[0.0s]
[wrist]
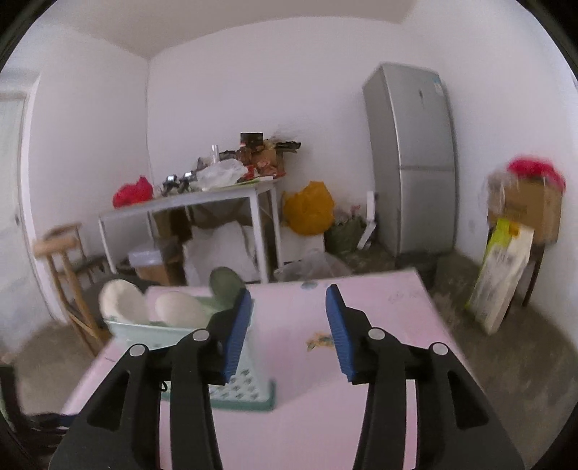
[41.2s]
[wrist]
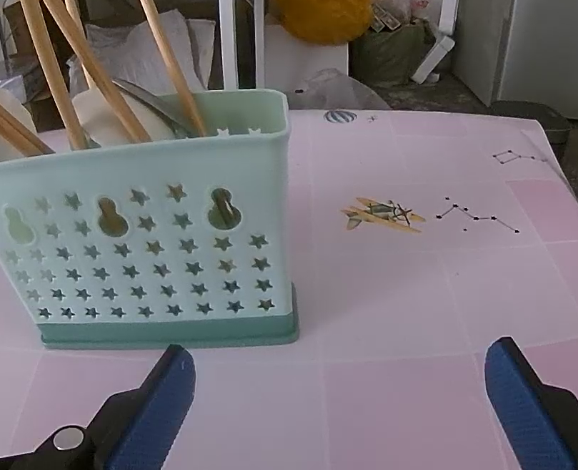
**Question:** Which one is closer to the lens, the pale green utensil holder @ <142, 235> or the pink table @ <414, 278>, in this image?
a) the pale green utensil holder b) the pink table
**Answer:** a) the pale green utensil holder

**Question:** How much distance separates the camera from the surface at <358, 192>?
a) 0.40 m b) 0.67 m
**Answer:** a) 0.40 m

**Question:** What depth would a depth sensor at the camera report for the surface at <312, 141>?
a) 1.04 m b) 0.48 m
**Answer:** b) 0.48 m

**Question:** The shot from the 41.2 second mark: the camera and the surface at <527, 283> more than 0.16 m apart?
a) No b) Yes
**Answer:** b) Yes

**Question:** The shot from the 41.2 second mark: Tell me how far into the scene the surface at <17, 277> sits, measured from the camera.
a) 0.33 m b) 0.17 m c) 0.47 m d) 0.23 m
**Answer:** d) 0.23 m

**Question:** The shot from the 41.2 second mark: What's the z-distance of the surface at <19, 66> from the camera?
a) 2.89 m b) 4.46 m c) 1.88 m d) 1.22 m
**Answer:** d) 1.22 m

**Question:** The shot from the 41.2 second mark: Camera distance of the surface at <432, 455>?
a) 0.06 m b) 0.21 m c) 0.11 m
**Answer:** b) 0.21 m

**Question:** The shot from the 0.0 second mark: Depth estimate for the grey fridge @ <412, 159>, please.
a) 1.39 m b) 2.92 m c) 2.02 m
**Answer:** a) 1.39 m

